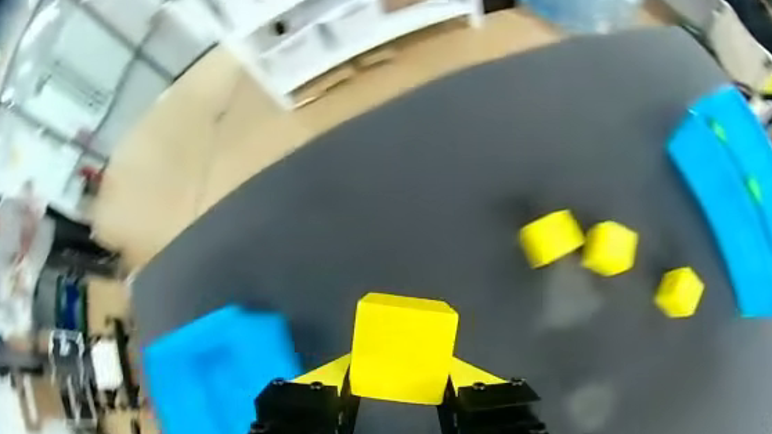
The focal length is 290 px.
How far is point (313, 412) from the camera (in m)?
0.078
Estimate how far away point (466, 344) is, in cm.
21.5
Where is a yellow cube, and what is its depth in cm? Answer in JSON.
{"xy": [403, 335], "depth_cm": 9.8}
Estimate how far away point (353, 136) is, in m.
0.283
